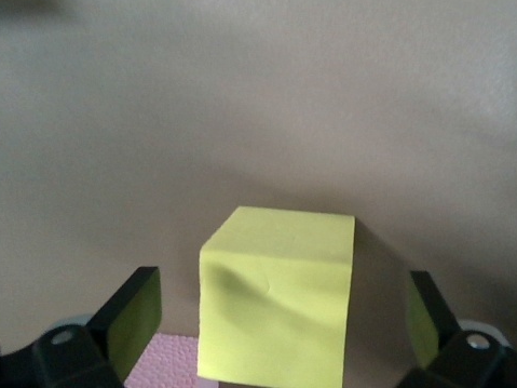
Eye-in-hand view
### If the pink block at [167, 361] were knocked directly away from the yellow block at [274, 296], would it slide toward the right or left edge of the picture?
Left.

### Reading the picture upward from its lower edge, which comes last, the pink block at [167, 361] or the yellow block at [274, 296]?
The yellow block.

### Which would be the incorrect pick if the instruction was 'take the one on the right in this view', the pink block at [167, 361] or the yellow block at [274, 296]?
The pink block.

